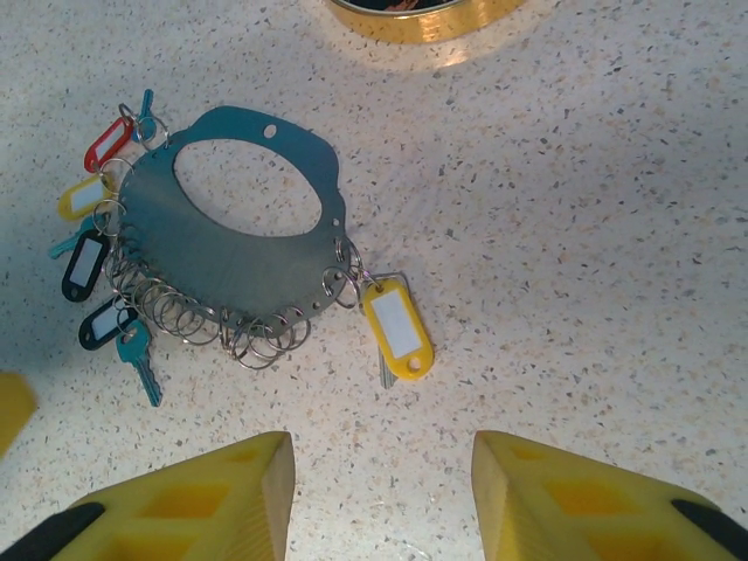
Relative to where the yellow tag seen at 393,318 is in the frame, is the red tag seen at 118,133 up or down?
Up
Toward the black-tagged key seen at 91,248 in the image: is the red tag seen at 118,133 moved up or down?
Down
For the yellow tag seen at 393,318 to end up at the red tag seen at 118,133, does it shift right or left?
Left
Toward the yellow tag seen at 393,318: must the black-tagged key shift left or right in the frame?
Right
